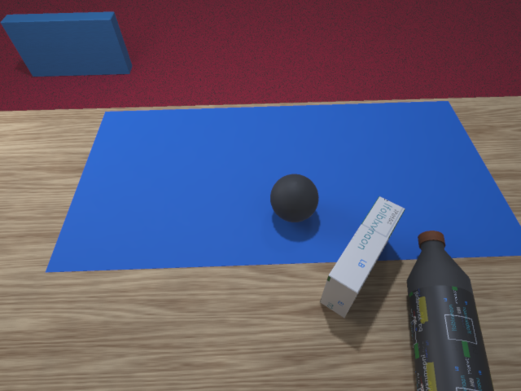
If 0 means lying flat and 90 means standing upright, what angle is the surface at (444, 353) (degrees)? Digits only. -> 31
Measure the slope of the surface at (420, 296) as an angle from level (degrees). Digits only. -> 59
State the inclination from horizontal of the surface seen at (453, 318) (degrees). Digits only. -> 9
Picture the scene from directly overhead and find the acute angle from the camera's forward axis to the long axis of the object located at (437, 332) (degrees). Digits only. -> 10
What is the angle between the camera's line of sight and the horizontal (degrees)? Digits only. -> 52
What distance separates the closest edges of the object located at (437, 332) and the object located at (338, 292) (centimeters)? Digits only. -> 3
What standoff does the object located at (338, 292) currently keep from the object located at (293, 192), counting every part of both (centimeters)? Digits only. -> 7
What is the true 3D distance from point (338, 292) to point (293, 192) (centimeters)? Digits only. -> 14
